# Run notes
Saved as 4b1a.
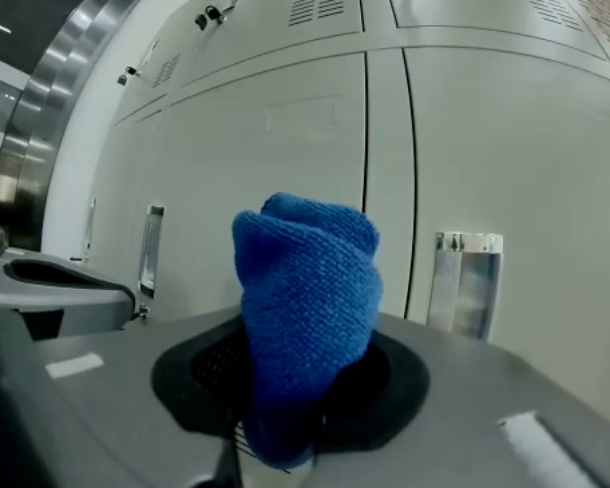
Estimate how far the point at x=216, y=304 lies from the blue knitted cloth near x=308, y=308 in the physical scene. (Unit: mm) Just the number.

134

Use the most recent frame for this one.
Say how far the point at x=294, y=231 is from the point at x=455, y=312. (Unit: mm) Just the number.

109

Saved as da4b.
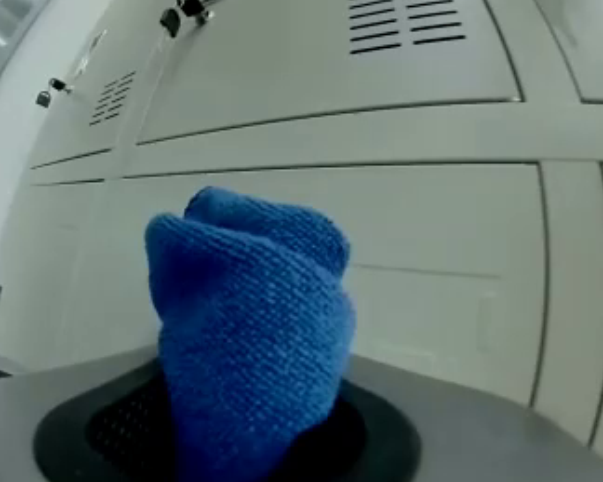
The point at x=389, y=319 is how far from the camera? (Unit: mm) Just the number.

115

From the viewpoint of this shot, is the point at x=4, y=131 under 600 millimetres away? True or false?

True.

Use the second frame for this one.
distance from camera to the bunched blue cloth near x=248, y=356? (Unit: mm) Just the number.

55

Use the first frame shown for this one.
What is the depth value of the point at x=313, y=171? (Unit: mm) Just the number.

135

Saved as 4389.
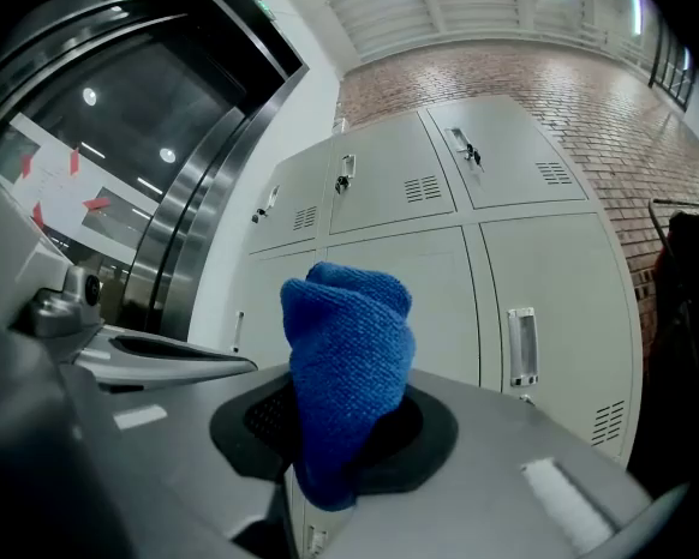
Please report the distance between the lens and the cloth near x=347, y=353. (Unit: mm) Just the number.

56

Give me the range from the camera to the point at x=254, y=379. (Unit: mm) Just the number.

74

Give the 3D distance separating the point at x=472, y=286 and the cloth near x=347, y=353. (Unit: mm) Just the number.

264

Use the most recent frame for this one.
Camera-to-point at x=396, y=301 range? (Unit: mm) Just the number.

68

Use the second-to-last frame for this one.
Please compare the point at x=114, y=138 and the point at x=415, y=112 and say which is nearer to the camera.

point at x=415, y=112

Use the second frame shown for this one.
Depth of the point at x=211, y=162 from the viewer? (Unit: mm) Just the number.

165

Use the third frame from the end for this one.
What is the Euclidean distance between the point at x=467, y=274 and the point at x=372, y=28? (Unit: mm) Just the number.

212

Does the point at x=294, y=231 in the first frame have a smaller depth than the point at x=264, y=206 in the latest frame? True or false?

True.

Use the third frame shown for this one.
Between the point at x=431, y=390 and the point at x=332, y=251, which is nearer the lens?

point at x=431, y=390

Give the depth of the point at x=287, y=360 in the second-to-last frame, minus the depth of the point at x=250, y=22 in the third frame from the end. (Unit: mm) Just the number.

-110

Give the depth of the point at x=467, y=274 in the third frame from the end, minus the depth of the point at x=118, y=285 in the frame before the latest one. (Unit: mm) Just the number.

-68

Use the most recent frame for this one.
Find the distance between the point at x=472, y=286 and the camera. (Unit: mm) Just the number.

244

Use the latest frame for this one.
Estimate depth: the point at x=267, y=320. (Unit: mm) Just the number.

390

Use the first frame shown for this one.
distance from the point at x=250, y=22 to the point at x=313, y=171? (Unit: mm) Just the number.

261

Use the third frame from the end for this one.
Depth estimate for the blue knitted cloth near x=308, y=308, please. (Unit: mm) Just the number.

58

